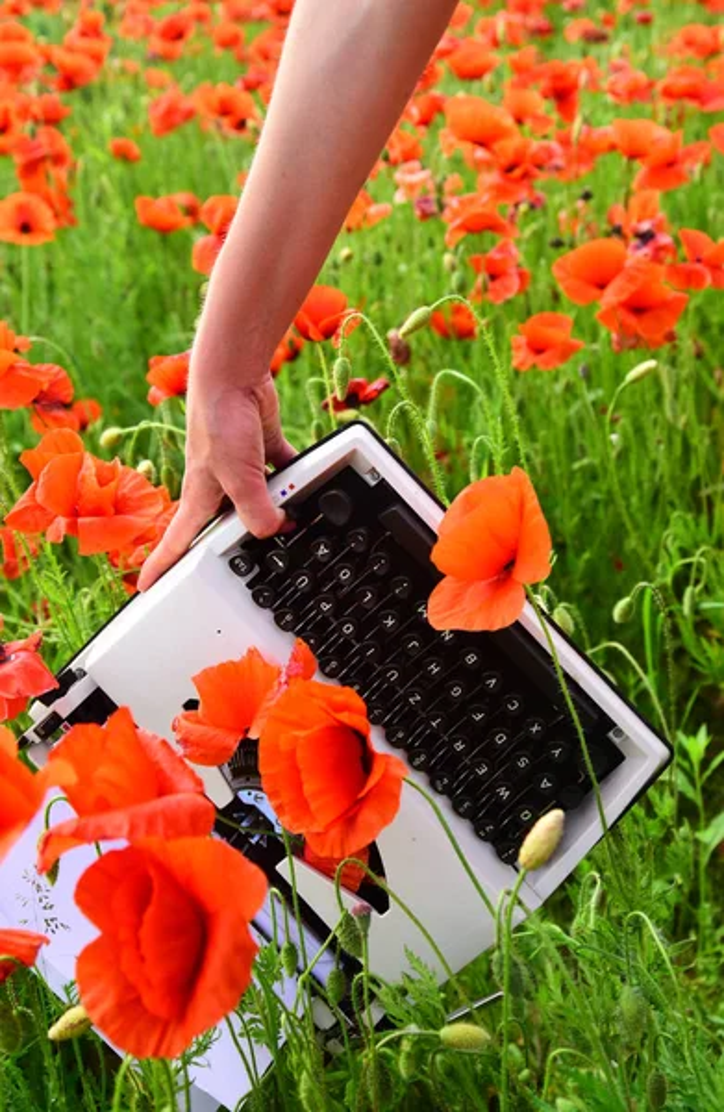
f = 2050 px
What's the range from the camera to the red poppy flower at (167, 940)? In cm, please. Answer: 80.7 centimeters.
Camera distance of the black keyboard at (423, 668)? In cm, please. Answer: Roughly 105.9 centimeters from the viewpoint.
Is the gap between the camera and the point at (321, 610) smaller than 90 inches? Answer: Yes.
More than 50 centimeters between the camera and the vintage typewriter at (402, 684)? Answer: Yes.
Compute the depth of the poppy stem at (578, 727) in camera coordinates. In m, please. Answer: Depth: 0.943 meters.
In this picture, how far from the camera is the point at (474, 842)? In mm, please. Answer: I'd say 1046 millimeters.
